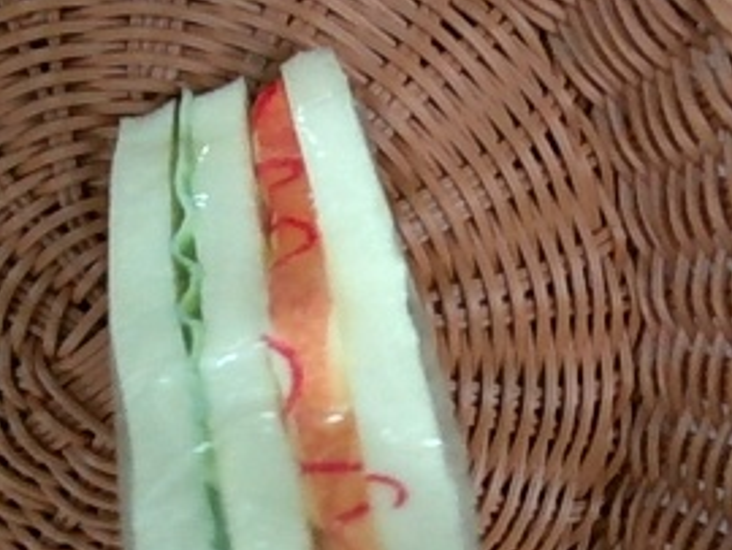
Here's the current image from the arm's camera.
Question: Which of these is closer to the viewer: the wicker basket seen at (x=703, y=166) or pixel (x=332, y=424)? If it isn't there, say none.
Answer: pixel (x=332, y=424)

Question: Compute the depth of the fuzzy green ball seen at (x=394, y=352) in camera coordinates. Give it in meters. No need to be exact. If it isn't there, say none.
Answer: none

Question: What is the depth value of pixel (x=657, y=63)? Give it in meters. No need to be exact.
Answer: 0.20 metres

